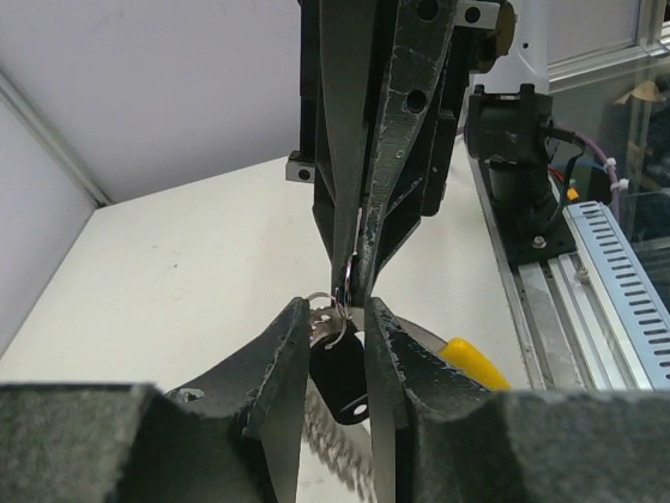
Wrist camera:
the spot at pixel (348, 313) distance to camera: 16.4 cm
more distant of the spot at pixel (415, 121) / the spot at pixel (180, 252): the spot at pixel (180, 252)
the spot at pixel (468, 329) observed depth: 45.8 cm
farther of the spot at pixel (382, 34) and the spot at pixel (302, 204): the spot at pixel (302, 204)
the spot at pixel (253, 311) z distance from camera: 57.6 cm
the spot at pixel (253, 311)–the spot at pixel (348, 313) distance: 42.8 cm
